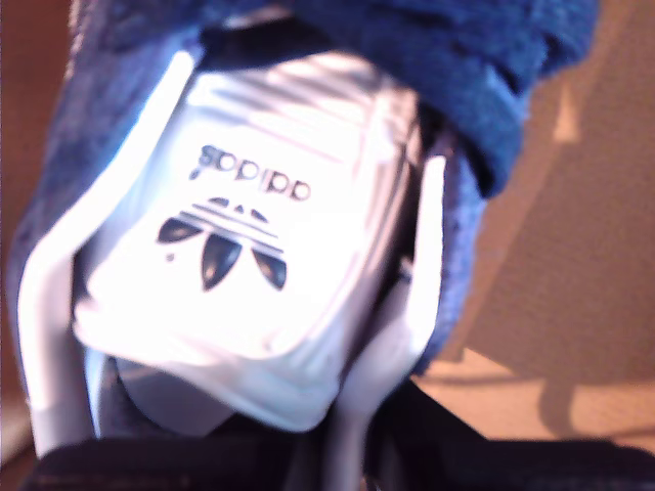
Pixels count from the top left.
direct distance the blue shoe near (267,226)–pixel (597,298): 12.6 cm.
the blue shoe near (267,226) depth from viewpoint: 7.8 cm.
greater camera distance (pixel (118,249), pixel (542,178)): Pixel (542,178).
